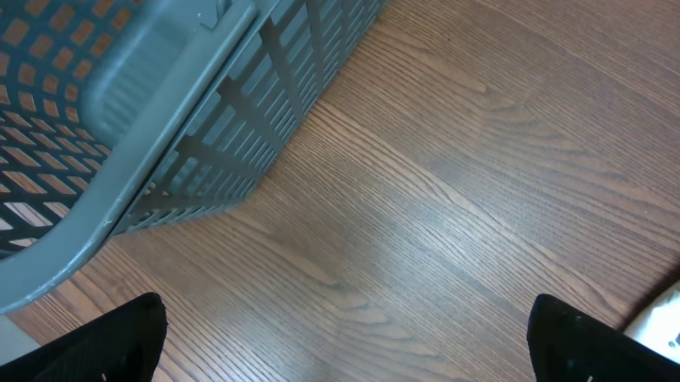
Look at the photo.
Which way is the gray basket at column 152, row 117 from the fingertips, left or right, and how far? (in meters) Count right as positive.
-0.076

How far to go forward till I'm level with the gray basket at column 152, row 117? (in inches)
2.6

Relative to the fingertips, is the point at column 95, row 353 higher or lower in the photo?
lower

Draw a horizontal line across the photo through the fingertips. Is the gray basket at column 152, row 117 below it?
no

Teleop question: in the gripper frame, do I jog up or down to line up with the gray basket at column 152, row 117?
up

